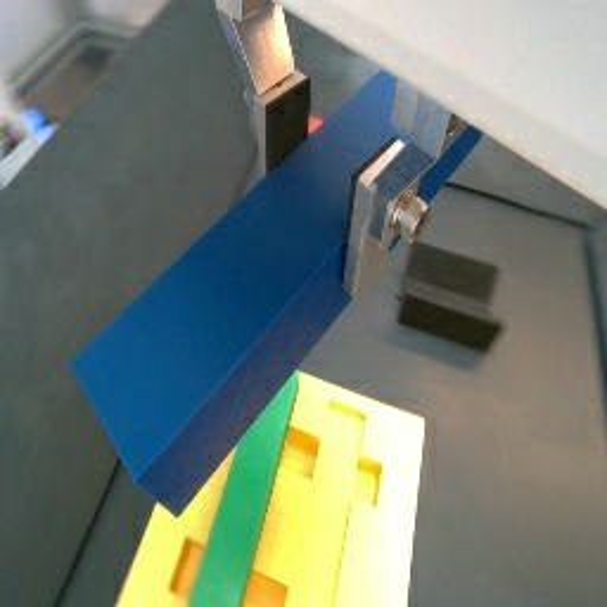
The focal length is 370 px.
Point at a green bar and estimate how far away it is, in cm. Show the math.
Pixel: (224, 574)
Edge pixels: (225, 485), (268, 498)
Size in pixels = sqrt((268 - 225)^2 + (498 - 485)^2) = 45 px
True size ≈ 3.8 cm
Distance from the camera = focal length * true size / size in pixels = 370 * 3.8 / 45 = 31.2 cm
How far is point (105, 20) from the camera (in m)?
0.853
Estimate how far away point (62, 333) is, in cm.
37.5
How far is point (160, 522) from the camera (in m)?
0.330
